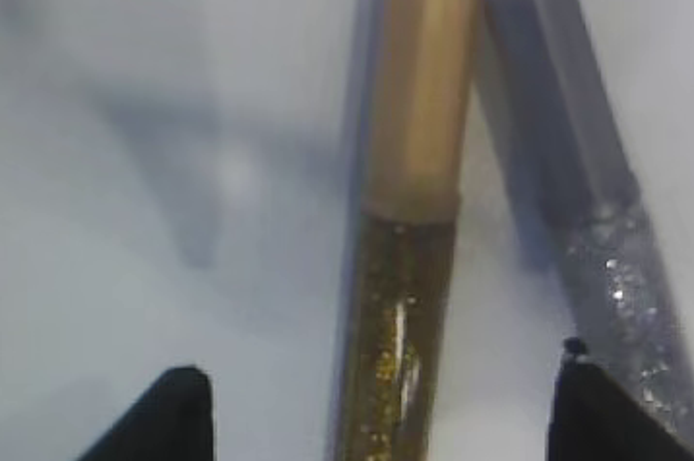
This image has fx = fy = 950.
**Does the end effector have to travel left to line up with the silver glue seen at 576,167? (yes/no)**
No.

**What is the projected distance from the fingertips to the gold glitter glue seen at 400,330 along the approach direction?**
1.5 centimeters.

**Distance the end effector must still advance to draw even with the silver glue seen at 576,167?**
1.7 centimeters.

